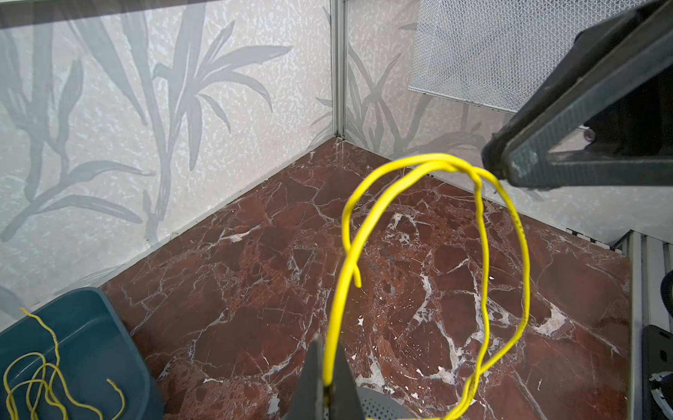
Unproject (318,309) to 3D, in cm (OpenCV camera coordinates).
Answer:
(-3.0, 15.3, 40.6)

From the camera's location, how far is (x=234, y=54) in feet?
1.678

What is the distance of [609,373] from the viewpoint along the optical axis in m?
0.345

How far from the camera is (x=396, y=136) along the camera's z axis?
74.9 centimetres

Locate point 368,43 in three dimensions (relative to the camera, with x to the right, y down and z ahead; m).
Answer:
(0.083, -0.404, 0.663)

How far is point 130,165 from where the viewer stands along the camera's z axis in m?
0.441

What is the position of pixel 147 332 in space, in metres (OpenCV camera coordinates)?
(-0.296, 0.180, 0.379)

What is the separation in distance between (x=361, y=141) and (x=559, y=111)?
0.759 meters

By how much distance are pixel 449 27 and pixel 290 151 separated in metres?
0.464

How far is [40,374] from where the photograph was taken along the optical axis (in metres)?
0.328

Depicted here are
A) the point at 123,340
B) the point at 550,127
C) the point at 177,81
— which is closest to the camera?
the point at 550,127

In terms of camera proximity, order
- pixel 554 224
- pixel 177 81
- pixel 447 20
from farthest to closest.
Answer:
pixel 554 224
pixel 447 20
pixel 177 81

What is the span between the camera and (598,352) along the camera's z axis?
362mm

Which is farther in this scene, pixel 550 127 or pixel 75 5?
pixel 75 5

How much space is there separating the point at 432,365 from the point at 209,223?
48.7 centimetres

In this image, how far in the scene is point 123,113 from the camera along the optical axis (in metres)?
0.406

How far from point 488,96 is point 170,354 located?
0.666 m

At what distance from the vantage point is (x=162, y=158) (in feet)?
1.569

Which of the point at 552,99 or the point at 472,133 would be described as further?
the point at 472,133

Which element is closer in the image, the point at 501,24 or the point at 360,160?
the point at 501,24

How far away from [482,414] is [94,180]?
65.8cm

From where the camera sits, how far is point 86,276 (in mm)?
446

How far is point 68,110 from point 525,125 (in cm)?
54.3
